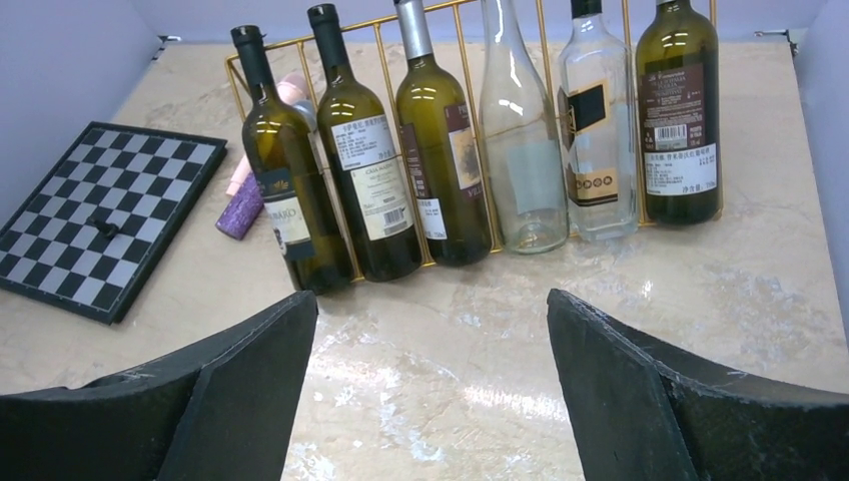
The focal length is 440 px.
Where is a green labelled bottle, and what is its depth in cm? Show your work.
Position in the image: (354, 130)
Edge pixels: (326, 151), (390, 132)
Span in pixels = sqrt((390 - 326)^2 + (151 - 132)^2) = 67 px
Real span ≈ 7.0 cm
Depth = focal length * real span / span in pixels = 440 * 7.0 / 67 = 46.0 cm
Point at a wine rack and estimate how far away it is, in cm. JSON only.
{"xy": [381, 20], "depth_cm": 45.4}
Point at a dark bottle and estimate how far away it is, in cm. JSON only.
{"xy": [679, 45], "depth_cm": 40.9}
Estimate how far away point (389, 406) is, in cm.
47.1
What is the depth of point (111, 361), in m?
0.559
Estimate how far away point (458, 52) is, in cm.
71.8
